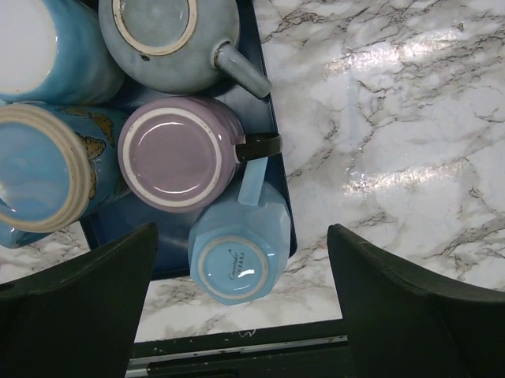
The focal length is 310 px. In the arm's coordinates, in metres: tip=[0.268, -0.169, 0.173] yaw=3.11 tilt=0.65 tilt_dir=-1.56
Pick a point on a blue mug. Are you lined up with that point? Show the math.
Blue mug: at (239, 236)
Going straight down, the gripper lands at: (249, 195)
Gap right in the image ~ -0.005 m
Gap up in the image ~ -0.021 m
Image right, in the arm's axes = (cos(yaw), sin(yaw)) = (cos(3.11), sin(3.11)) = (-1.000, 0.032)
Image up, in the arm's axes = (-sin(yaw), cos(yaw)) = (-0.032, -1.000)
Move = gap right * image right + gap up * image up = -0.005 * (-1.000, 0.032) + (-0.021) * (-0.032, -1.000) = (0.006, 0.021) m
Goal = tip + move = (0.268, -0.169) + (0.006, 0.021) = (0.274, -0.148) m
Length of the move = sqrt(0.006**2 + 0.021**2) = 0.022 m
Lined up (within 0.02 m)? 0.022 >= 0.02, so no
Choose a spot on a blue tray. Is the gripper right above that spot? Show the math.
Blue tray: at (123, 216)
Going straight down, the gripper lands at: (249, 195)
Gap right in the image ~ -0.135 m
Gap up in the image ~ -0.042 m
Image right, in the arm's axes = (cos(yaw), sin(yaw)) = (cos(3.11), sin(3.11)) = (-1.000, 0.032)
Image up, in the arm's axes = (-sin(yaw), cos(yaw)) = (-0.032, -1.000)
Move = gap right * image right + gap up * image up = -0.135 * (-1.000, 0.032) + (-0.042) * (-0.032, -1.000) = (0.136, 0.038) m
Goal = tip + move = (0.268, -0.169) + (0.136, 0.038) = (0.404, -0.131) m
Length of the move = sqrt(0.136**2 + 0.038**2) = 0.141 m
Lined up (within 0.02 m)? 0.141 >= 0.02, so no
